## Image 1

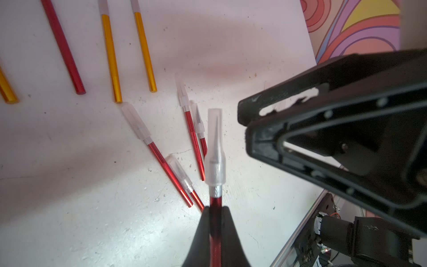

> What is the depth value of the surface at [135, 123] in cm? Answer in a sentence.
The surface at [135, 123] is at a depth of 17 centimeters.
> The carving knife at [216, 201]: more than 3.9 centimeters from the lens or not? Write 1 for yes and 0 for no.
1
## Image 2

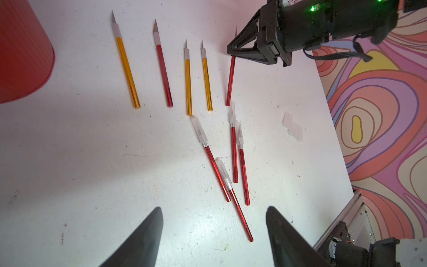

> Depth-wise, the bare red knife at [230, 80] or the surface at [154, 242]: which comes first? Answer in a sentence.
The nearer to the camera, of the bare red knife at [230, 80] and the surface at [154, 242], is the surface at [154, 242].
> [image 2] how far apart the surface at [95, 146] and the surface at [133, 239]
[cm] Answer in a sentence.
From the surface at [95, 146] to the surface at [133, 239] it is 15 centimeters.
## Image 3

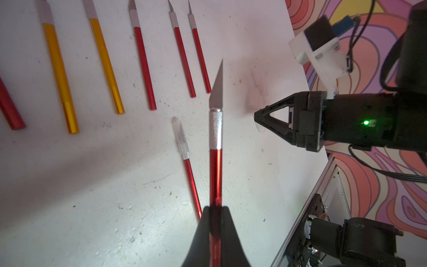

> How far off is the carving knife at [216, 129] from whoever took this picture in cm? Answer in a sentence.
The camera is separated from the carving knife at [216, 129] by 9 centimeters.
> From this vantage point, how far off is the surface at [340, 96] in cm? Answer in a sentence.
The estimated depth of the surface at [340, 96] from the camera is 19 centimeters.
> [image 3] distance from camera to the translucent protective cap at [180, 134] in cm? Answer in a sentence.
The range from the camera to the translucent protective cap at [180, 134] is 19 centimeters.
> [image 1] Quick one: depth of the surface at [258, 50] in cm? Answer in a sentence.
The depth of the surface at [258, 50] is 32 centimeters.
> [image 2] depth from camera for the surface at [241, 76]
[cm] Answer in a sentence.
The camera is separated from the surface at [241, 76] by 33 centimeters.
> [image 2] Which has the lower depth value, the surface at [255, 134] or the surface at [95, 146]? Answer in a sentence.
Between the surface at [255, 134] and the surface at [95, 146], the one closer to the camera is the surface at [95, 146].
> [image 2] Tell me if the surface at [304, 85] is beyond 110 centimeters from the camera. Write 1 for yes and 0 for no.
0
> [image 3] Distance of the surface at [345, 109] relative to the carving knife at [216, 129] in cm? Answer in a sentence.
As the crow flies, the carving knife at [216, 129] to the surface at [345, 109] is 19 centimeters.
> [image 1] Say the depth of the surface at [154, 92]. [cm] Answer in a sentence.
Seen from the camera, the surface at [154, 92] lies at a depth of 19 centimeters.
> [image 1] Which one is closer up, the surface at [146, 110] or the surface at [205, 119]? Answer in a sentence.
Out of the surface at [146, 110] and the surface at [205, 119], closest to the camera is the surface at [146, 110].
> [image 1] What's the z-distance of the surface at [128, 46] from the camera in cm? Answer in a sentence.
The surface at [128, 46] has a depth from the camera of 18 centimeters.
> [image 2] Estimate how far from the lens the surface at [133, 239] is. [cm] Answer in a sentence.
The z-distance from the camera to the surface at [133, 239] is 7 centimeters.
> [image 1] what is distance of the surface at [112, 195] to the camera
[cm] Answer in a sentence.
From the lens, the surface at [112, 195] is about 15 centimeters away.
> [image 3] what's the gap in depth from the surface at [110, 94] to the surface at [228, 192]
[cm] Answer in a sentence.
How much farther the surface at [228, 192] is than the surface at [110, 94] from the camera: 8 centimeters.
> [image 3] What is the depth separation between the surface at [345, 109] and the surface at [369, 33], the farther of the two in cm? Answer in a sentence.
The depth of the surface at [369, 33] exceeds that of the surface at [345, 109] by 21 centimeters.
